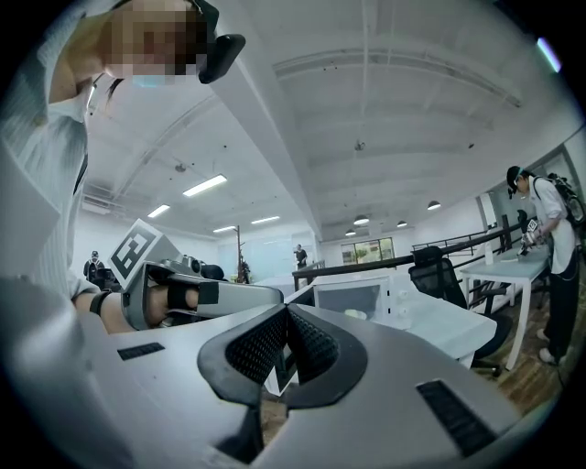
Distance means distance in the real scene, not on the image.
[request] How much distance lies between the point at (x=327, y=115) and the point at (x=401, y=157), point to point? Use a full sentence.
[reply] The straight-line distance between the point at (x=327, y=115) and the point at (x=401, y=157) is 2.56 metres.
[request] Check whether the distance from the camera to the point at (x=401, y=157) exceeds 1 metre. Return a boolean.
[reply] True
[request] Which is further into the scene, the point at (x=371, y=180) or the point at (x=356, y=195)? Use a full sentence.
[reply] Between the point at (x=371, y=180) and the point at (x=356, y=195), the one lying at greater depth is the point at (x=356, y=195).
